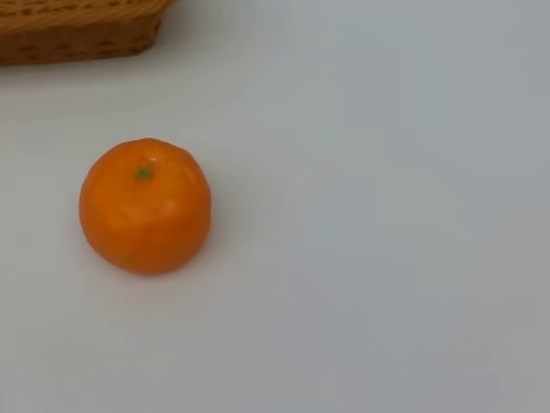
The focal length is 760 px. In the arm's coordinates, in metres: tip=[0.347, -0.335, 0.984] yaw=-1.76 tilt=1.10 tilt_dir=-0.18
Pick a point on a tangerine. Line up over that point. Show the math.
Tangerine: pixel (145, 205)
Going straight down, the gripper lands: below the image
Gap right in the image: about -0.067 m
Gap up in the image: about 0.164 m
Image right, in the arm's axes = (cos(yaw), sin(yaw)) = (cos(-1.76), sin(-1.76)) = (-0.188, -0.982)
Image up, in the arm's axes = (-sin(yaw), cos(yaw)) = (0.982, -0.188)
Move = gap right * image right + gap up * image up = -0.067 * (-0.188, -0.982) + 0.164 * (0.982, -0.188) = (0.174, 0.035) m
New position = tip + move = (0.347, -0.335) + (0.174, 0.035) = (0.521, -0.300) m
Length of the move = sqrt(0.174^2 + 0.035^2) = 0.177 m
Lined up before moving (within 0.02 m)? 0.177 >= 0.02, so no
